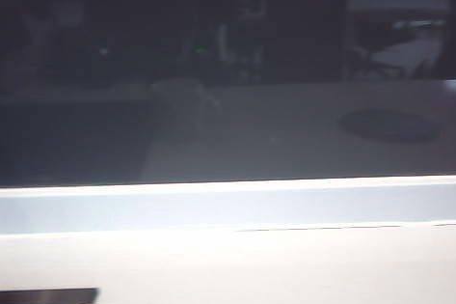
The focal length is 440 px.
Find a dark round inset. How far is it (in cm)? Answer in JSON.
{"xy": [385, 125], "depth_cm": 48.9}
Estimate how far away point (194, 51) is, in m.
0.451
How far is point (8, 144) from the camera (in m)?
0.494
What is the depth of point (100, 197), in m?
0.501
